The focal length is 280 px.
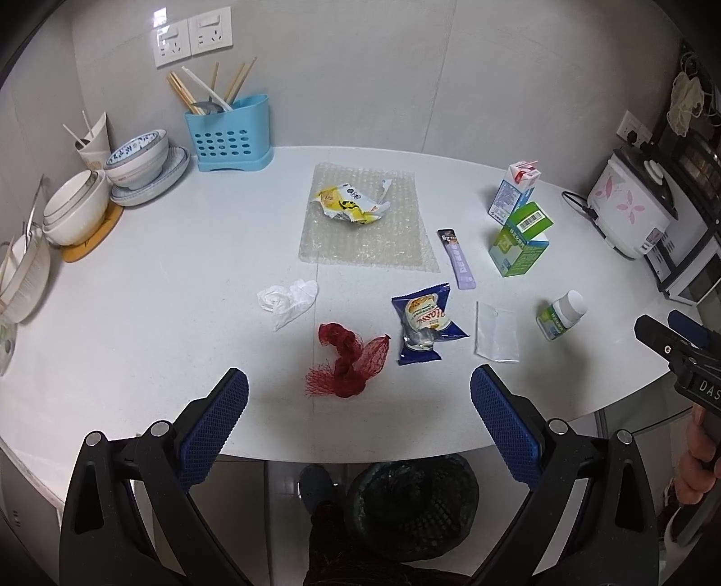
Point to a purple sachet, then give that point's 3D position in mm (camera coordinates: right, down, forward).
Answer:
(460, 259), at (142, -51, 366)

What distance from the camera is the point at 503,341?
1.011ft

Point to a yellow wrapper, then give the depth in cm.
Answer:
(349,205), 35.7 cm

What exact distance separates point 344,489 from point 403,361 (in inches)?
33.32

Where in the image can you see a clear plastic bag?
[496, 331]

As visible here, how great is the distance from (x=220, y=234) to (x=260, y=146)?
19.6 cm

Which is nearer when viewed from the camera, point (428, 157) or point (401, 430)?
point (401, 430)

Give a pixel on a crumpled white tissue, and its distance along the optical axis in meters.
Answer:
[289, 298], 0.295 meters

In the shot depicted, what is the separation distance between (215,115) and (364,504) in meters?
0.773

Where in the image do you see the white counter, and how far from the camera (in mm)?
(158, 289), 306 mm

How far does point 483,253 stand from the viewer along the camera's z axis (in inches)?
15.23

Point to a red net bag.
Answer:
[347,361]

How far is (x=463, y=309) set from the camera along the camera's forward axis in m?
0.329

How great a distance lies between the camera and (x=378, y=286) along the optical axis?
1.105 ft

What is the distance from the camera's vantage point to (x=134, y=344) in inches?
10.28

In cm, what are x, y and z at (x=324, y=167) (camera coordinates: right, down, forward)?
(-5.9, -22.7, 44.8)

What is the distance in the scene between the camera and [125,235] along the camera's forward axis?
1.173 ft

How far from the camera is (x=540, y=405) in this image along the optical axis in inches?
10.40

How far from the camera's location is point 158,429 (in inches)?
2.37

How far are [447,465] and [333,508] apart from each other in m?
0.474

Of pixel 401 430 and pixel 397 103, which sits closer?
pixel 401 430

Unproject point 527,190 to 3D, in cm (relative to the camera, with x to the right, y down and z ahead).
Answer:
(28.5, -17.8, 37.8)

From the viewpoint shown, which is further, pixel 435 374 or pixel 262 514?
pixel 262 514
